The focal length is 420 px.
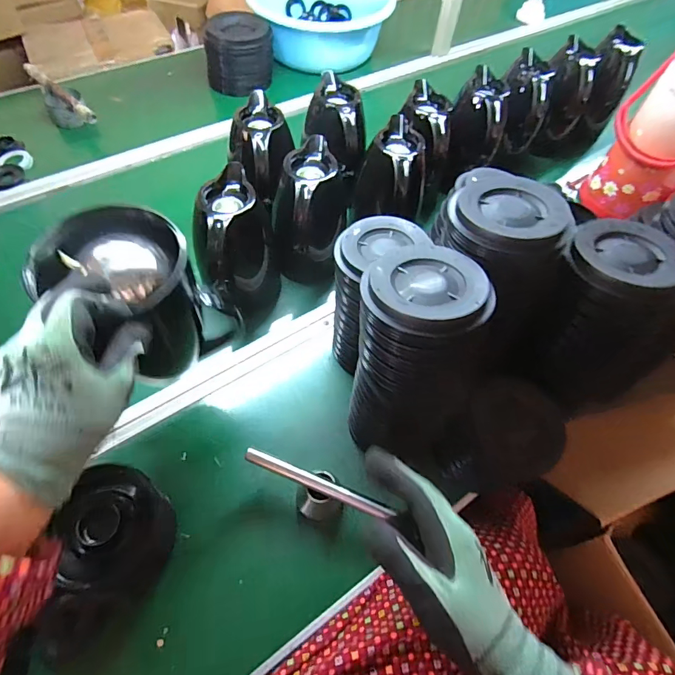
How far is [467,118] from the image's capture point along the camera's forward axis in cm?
80.9

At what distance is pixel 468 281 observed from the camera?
0.39 m

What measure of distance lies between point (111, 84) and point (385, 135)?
0.72 m

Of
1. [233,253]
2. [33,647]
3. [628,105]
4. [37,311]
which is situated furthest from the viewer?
[628,105]

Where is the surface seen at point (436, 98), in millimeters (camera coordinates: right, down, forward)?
(179, -433, 767)

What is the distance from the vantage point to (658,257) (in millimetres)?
436

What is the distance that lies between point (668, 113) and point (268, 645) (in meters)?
1.02

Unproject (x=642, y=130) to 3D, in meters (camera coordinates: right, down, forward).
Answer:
(0.560, -0.379, 0.776)

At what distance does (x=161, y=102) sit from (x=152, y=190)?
27.9 cm

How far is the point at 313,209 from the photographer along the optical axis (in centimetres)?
59.6

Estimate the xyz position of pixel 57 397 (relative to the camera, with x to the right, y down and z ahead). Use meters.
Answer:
(-0.185, 0.040, 0.279)

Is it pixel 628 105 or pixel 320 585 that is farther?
pixel 628 105

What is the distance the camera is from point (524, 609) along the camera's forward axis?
43.4 cm

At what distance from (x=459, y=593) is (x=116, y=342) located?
308 mm

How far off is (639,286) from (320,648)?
0.48m

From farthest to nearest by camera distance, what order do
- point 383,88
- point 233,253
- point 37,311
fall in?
point 383,88
point 233,253
point 37,311

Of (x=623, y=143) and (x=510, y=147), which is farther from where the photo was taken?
(x=510, y=147)

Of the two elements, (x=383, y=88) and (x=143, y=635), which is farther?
(x=383, y=88)

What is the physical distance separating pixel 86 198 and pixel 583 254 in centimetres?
91.0

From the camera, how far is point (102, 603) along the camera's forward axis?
459mm

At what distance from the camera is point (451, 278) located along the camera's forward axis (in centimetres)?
40.3

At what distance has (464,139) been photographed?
82.9cm

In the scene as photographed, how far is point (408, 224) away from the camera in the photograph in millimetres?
534
